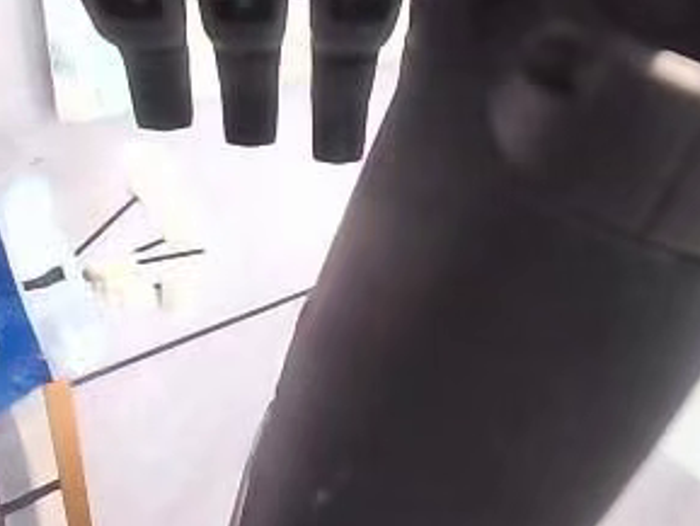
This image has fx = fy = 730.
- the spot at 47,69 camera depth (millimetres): 407
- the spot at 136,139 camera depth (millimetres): 461
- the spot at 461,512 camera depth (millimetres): 71
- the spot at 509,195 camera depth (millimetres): 57
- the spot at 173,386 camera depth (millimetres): 546
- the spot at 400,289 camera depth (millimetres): 64
